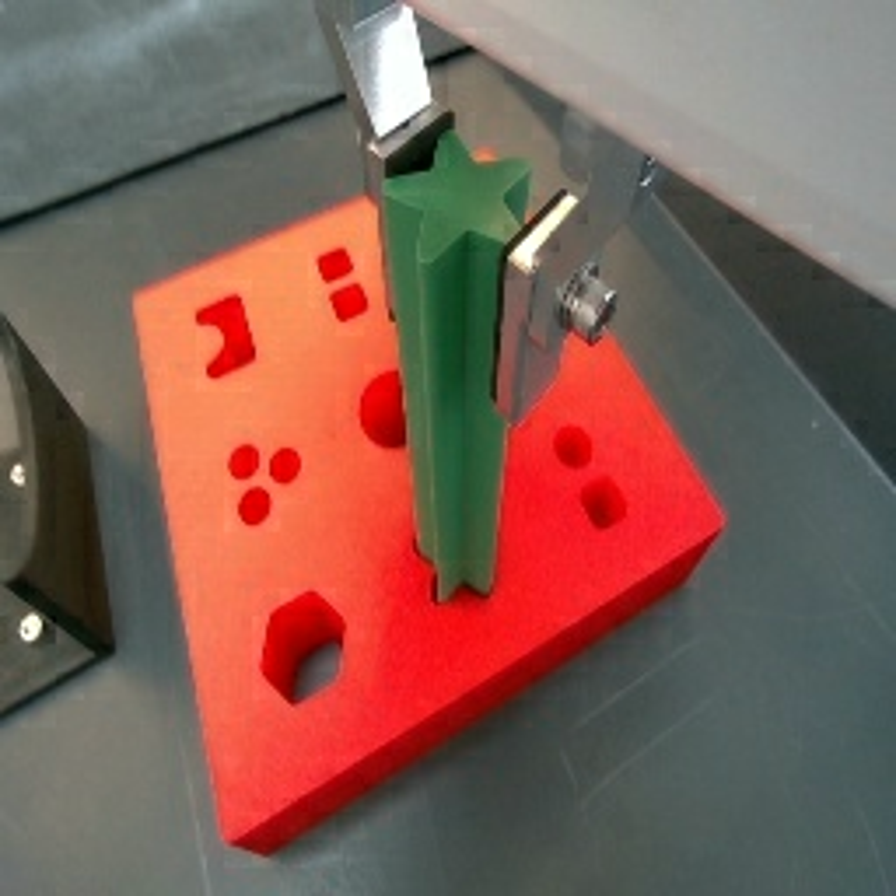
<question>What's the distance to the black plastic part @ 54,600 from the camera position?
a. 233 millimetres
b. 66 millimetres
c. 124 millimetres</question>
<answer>a</answer>
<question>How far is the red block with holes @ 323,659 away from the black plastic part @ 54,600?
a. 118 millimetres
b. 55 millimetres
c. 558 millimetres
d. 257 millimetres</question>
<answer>a</answer>
